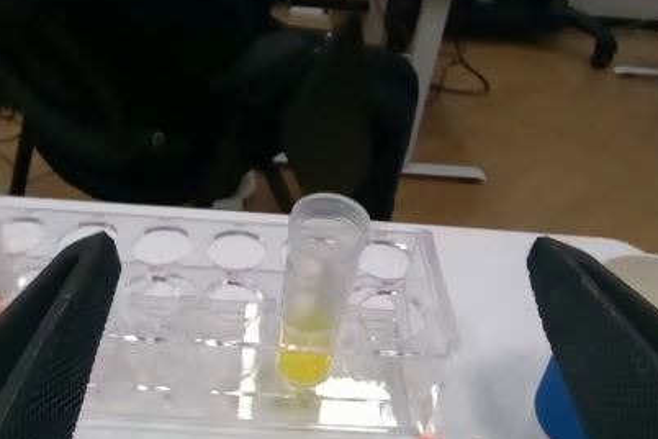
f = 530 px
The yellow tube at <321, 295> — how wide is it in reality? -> Approximately 2.6 centimetres.
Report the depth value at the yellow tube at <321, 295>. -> About 21.2 centimetres from the camera.
